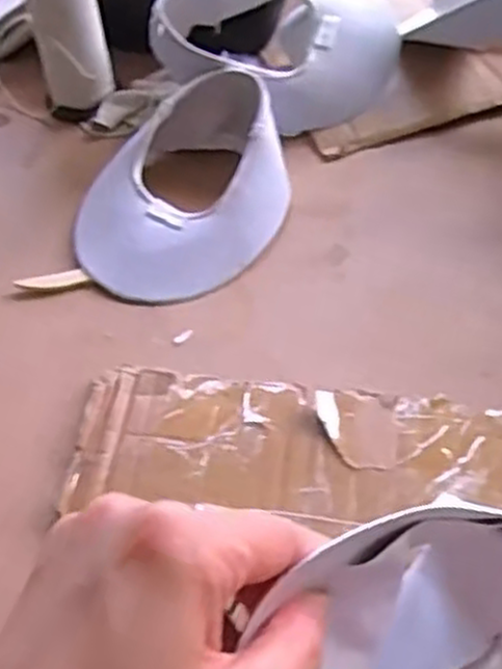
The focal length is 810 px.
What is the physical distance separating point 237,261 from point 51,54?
224 mm

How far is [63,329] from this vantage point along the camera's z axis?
1.597ft

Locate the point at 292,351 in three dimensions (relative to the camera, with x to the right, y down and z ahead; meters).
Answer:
(0.024, 0.010, 0.462)

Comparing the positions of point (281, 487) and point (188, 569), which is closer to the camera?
point (188, 569)

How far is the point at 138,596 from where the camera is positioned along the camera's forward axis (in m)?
0.186

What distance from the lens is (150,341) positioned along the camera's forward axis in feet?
1.560

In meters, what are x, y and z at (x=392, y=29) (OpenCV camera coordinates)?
(0.103, -0.224, 0.606)

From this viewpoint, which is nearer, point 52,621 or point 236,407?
point 52,621

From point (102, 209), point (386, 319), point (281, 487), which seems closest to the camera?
point (281, 487)

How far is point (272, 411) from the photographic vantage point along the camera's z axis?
1.410 feet

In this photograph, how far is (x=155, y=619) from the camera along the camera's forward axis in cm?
18.4

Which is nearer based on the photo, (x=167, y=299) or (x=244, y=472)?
(x=244, y=472)

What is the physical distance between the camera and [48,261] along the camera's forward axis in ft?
1.709

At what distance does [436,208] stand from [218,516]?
1.214 ft

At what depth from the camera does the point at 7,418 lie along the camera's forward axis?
460 mm

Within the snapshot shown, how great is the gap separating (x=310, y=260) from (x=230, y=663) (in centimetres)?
33.2

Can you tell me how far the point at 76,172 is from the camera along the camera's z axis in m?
0.576

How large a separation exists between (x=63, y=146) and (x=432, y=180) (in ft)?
0.872

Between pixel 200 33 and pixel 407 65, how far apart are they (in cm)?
15.6

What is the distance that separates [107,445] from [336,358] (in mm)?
137

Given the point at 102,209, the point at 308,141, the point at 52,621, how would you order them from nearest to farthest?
the point at 52,621 → the point at 102,209 → the point at 308,141

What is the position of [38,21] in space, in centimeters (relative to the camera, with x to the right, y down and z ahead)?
(-14.8, -21.9, 56.7)

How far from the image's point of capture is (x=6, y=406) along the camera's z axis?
0.463 m
